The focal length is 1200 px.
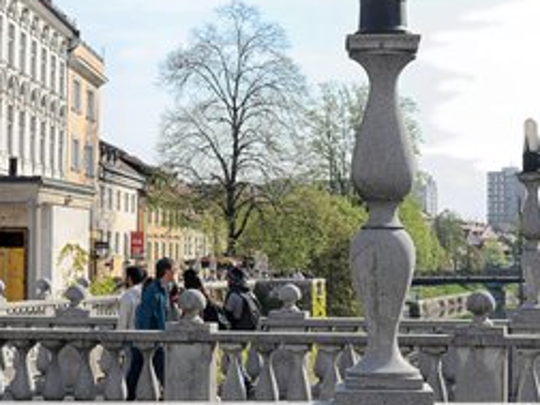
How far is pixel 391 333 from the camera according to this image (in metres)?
5.61

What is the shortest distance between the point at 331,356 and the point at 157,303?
240cm

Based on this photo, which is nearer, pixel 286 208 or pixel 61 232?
pixel 61 232

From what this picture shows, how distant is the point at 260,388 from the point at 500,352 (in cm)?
256

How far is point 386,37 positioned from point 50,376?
7504 mm

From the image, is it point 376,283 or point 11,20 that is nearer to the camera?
point 376,283

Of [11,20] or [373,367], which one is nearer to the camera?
[373,367]

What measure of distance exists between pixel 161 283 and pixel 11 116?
162ft

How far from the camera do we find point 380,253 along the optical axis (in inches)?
222

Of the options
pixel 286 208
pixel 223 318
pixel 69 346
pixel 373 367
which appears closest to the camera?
pixel 373 367

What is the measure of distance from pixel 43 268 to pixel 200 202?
2627 cm

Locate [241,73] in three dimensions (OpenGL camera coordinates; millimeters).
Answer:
(-1231, 5660, -53706)

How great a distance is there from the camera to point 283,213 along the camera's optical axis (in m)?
52.6

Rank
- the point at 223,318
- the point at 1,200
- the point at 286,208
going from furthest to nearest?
the point at 286,208
the point at 1,200
the point at 223,318

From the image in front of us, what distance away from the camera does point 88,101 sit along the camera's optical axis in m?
81.4

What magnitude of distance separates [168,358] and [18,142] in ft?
170

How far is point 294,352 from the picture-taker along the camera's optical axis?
11991mm

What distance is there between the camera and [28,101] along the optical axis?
6468cm

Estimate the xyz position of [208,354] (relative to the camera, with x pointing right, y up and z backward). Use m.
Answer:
(-0.60, -1.52, -12.01)

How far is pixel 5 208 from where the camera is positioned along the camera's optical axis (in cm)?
2769

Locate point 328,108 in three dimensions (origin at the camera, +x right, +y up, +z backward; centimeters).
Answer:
(335, 531, -6800)

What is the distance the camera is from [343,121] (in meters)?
68.4

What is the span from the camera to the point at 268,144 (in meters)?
53.2
